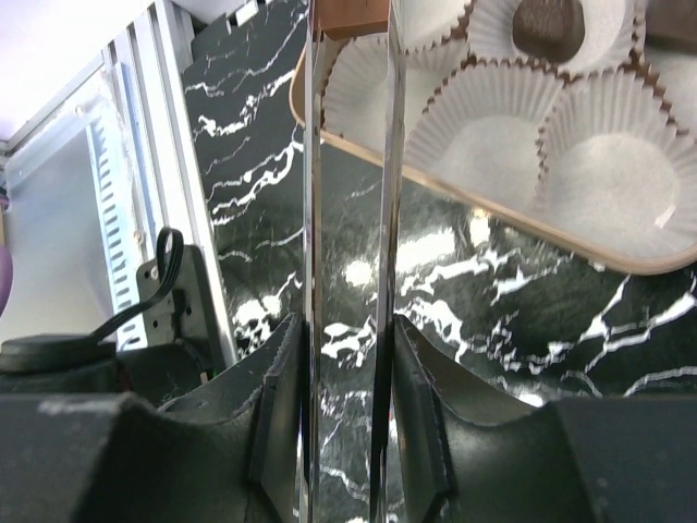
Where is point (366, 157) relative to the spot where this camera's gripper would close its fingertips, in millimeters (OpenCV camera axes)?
(8, -69, 44)

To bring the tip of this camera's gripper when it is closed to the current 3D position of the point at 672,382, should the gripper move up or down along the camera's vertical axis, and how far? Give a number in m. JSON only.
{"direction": "down", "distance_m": 0.030}

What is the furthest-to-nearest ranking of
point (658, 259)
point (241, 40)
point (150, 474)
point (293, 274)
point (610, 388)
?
point (241, 40) > point (293, 274) > point (610, 388) > point (658, 259) > point (150, 474)

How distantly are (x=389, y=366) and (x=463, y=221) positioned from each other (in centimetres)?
12.5

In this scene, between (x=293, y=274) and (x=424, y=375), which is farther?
(x=293, y=274)

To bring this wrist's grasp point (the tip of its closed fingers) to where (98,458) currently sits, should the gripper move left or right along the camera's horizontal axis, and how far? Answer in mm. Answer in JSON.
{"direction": "left", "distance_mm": 17}

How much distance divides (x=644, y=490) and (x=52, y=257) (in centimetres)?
50.9

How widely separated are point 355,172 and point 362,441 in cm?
16.0

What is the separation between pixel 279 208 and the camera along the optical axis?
0.936ft

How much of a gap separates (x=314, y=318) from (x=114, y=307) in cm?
30.6

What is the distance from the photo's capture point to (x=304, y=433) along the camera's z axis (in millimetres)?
116

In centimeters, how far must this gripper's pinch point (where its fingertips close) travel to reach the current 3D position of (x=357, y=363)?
11.1

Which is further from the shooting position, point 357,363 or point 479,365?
point 357,363

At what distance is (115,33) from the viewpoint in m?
0.381

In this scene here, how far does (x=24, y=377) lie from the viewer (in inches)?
7.58

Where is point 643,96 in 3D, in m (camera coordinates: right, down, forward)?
(0.112, -0.066, 0.163)

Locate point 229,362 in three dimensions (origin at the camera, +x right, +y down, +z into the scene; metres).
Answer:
(-0.088, 0.068, 0.302)

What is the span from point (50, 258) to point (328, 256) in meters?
0.331

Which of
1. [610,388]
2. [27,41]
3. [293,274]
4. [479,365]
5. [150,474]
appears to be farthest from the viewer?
[27,41]

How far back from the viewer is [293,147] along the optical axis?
281 millimetres

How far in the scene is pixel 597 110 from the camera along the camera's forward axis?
0.591ft

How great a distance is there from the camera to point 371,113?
24.3 cm

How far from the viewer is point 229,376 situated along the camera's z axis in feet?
0.292

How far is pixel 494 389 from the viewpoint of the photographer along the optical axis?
0.263 feet

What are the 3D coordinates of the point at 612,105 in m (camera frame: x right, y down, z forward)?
(0.108, -0.067, 0.175)

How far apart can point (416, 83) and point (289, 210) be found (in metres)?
0.117

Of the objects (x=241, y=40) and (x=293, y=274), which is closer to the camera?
(x=293, y=274)
